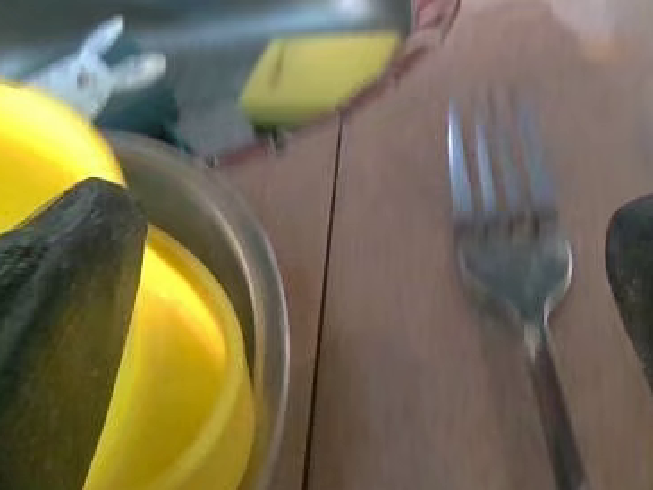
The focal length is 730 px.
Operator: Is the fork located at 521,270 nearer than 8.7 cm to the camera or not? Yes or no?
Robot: no
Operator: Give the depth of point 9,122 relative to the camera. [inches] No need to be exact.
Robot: 6 in
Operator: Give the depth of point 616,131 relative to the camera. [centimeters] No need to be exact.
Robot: 19 cm
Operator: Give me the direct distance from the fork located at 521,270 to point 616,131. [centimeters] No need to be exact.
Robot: 6 cm
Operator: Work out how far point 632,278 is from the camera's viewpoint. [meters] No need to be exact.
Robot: 0.10 m
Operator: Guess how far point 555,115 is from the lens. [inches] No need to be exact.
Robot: 8 in
